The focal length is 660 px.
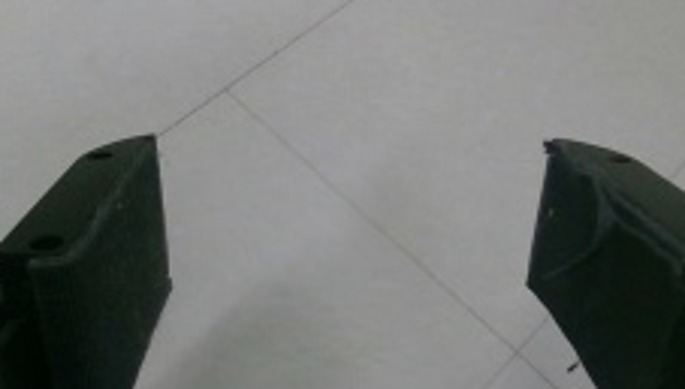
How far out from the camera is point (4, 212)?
142 mm

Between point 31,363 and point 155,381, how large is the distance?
5.4cm

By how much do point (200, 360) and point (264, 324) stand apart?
0.01m

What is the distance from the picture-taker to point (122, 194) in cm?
9.1

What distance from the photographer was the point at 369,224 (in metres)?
0.15

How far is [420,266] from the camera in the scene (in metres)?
0.15

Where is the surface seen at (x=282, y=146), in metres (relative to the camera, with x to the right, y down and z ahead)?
(-0.015, -0.011, 0.159)

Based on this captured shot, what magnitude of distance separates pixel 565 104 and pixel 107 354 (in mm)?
134

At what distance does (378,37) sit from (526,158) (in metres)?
0.05

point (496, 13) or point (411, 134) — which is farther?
point (496, 13)

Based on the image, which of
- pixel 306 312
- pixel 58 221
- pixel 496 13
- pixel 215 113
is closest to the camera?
pixel 58 221

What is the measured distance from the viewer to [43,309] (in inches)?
2.90

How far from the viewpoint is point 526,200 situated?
158 millimetres

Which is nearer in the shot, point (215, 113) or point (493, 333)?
point (493, 333)

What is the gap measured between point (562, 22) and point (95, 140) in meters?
0.13

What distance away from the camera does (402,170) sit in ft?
0.52

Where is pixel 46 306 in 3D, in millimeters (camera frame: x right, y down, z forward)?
(-34, 13, 74)

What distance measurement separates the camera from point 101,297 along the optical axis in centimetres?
8.1

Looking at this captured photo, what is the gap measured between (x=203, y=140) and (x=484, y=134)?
0.07m

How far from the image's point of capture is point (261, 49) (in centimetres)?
17.4

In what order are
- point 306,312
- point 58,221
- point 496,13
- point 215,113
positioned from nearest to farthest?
point 58,221 < point 306,312 < point 215,113 < point 496,13

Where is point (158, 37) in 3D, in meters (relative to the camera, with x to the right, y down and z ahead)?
(-0.048, -0.041, 0.172)

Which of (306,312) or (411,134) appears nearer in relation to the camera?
(306,312)
